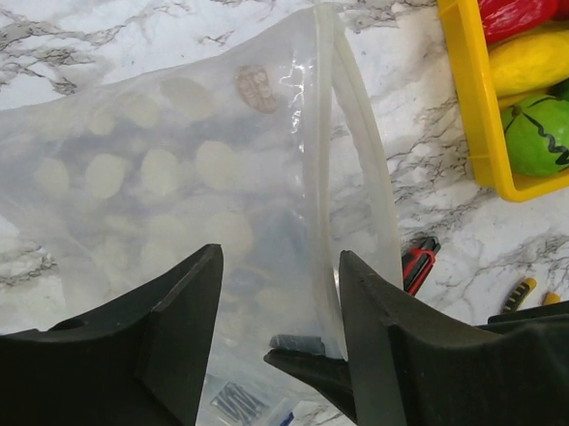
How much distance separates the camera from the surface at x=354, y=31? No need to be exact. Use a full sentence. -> Relative to the camera, the surface at x=354, y=31 sits at a depth of 15 in.
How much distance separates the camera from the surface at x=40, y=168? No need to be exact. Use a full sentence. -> Relative to the camera, the surface at x=40, y=168 sits at a depth of 13 in.
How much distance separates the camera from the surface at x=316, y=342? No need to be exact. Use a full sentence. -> Relative to the camera, the surface at x=316, y=342 sits at a depth of 7 in.
